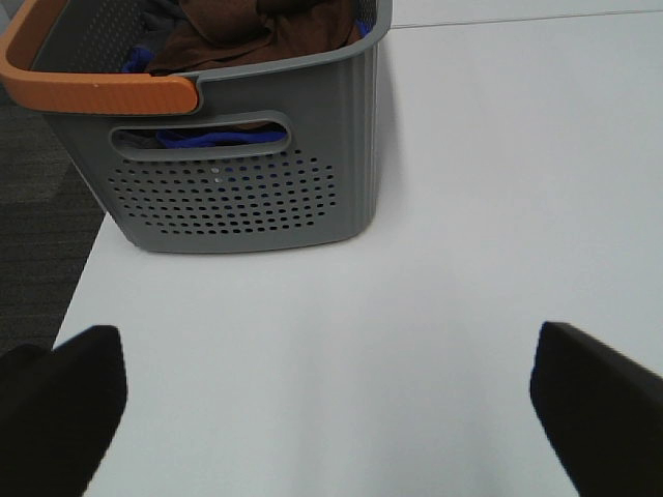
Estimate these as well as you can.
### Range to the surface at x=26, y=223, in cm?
149.5 centimetres

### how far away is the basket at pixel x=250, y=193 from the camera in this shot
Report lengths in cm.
38.5 centimetres

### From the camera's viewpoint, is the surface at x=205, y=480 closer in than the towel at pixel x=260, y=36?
yes

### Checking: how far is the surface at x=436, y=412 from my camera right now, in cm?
35.2 centimetres

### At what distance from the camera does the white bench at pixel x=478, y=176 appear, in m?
0.496 metres

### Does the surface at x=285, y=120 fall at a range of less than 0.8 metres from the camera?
yes

